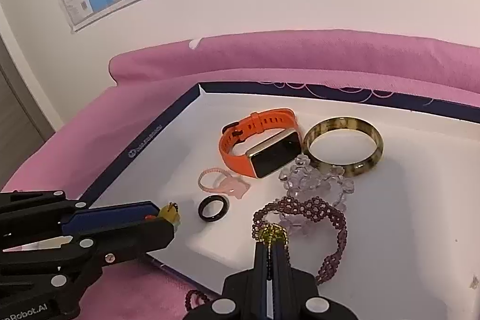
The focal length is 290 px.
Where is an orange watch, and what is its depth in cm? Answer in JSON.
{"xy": [268, 156], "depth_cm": 20.4}
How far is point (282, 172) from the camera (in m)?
0.183
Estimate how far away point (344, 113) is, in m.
0.232
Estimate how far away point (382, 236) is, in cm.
15.7
